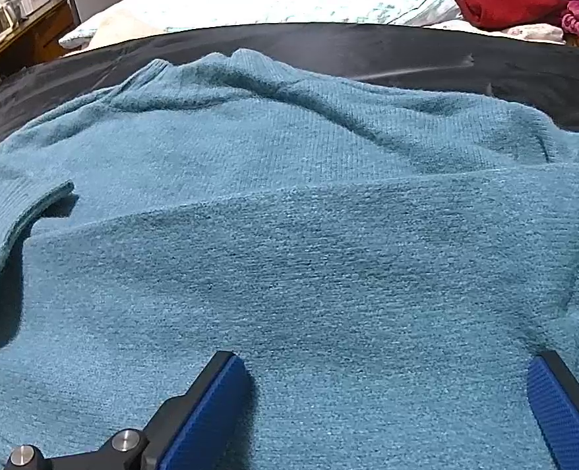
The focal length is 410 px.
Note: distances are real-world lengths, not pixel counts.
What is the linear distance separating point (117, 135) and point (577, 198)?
0.778 ft

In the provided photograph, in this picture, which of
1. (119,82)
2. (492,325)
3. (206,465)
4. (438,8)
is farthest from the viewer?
(438,8)

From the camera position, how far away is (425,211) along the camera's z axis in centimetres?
12.0

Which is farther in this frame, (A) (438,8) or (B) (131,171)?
(A) (438,8)

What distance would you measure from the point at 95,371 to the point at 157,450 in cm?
7.1

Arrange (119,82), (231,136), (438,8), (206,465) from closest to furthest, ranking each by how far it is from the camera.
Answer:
1. (206,465)
2. (231,136)
3. (119,82)
4. (438,8)

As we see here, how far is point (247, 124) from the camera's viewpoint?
20.6cm

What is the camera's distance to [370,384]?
0.350 feet

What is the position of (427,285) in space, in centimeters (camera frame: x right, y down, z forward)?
(4.0, 1.5, 11.3)

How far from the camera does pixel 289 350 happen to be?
11.8 centimetres

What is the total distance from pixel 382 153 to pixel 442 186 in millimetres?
56

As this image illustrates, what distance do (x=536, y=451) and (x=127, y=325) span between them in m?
0.134

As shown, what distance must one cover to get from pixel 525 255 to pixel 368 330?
5.2 cm

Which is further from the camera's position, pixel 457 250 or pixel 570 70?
pixel 570 70

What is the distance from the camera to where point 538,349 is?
0.097 m

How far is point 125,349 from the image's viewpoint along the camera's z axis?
0.131 m

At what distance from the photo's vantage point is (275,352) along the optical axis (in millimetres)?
118

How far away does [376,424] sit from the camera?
0.099 m

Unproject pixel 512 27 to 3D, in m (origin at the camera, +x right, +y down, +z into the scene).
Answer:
(0.435, -0.443, 0.668)

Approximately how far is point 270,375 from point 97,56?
38.9cm

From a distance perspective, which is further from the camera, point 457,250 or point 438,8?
point 438,8

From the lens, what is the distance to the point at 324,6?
781 millimetres

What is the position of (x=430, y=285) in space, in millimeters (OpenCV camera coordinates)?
(41, 15, 113)
